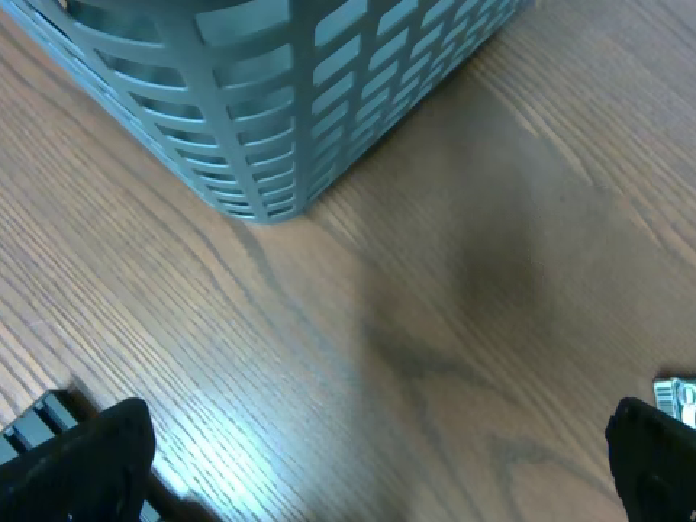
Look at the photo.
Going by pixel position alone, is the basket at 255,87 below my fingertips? no
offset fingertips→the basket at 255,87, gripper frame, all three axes left by 1.6 inches, up by 2.2 inches, forward by 3.9 inches
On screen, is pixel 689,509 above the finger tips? no
